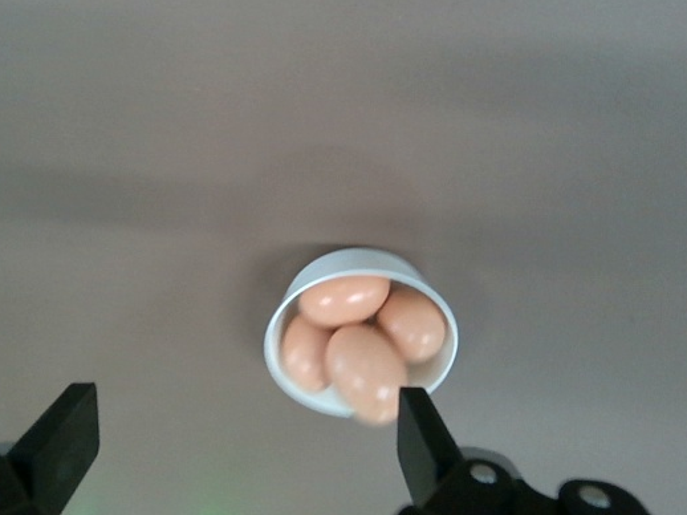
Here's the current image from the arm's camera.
The horizontal offset in the image from the tool tip to the white bowl at [360, 260] is 5.7cm right.
Counting only the direction the gripper points, the egg at [366, 367] is ahead of the jaw tips by 12.8cm.
In image space, the end effector points at the white bowl at [360, 260] after moving up.
Along the gripper's pointing direction, the white bowl at [360, 260] lies ahead of the fingertips by 15.1cm.
